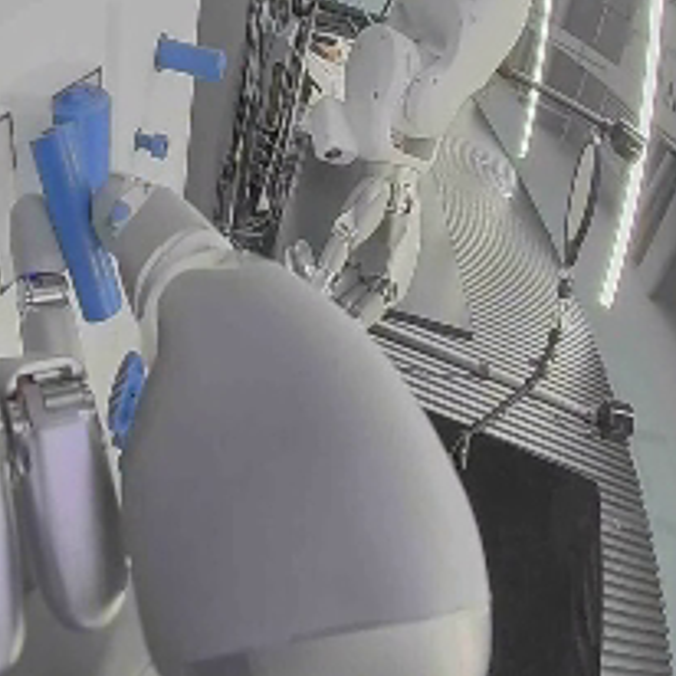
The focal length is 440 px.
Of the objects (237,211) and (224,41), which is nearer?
(224,41)

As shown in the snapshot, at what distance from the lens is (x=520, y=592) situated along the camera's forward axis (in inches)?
45.84

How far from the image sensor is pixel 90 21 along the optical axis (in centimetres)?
15.9

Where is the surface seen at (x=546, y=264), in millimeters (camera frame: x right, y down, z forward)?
(1242, -315, 2578)

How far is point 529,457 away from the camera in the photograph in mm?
1425

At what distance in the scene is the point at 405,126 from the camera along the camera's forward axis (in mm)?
418

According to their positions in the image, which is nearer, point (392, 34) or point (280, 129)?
point (392, 34)

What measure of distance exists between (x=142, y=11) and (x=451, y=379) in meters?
1.415

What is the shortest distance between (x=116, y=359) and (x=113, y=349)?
0.057ft

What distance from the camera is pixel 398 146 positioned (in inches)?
16.90

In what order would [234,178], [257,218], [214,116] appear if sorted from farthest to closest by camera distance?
[257,218] → [234,178] → [214,116]

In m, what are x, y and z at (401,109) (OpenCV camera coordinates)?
(0.069, -0.167, 0.409)

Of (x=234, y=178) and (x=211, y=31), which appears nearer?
(x=211, y=31)

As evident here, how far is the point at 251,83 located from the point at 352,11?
602 mm

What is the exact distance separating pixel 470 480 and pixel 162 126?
4.044 feet

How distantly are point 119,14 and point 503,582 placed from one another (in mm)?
1311

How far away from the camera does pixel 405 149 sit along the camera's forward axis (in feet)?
1.423

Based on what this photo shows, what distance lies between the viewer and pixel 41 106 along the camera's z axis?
0.138 m

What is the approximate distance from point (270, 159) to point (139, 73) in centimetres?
56.2

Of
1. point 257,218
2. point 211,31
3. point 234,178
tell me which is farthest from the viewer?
point 257,218

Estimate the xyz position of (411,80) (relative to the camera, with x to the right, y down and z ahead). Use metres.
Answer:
(0.080, -0.186, 0.398)

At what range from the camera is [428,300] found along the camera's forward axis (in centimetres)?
78.7

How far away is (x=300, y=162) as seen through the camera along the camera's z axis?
1.038m
